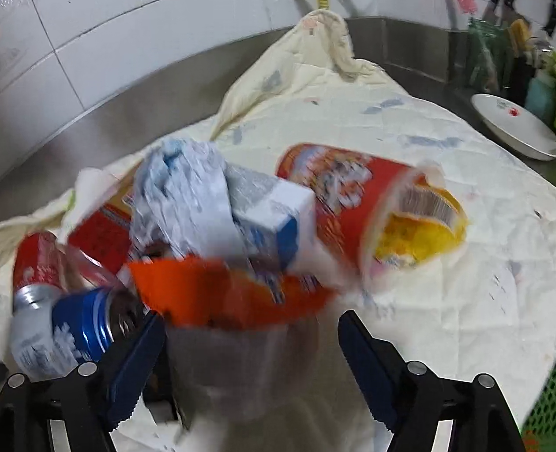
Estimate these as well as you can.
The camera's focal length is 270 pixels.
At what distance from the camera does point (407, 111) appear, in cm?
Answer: 34 cm.
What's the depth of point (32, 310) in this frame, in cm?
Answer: 13 cm.
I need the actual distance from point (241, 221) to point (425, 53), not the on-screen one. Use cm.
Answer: 58 cm.
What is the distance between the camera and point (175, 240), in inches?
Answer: 6 in.
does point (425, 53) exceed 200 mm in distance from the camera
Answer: Yes.
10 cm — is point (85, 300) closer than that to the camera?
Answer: No.
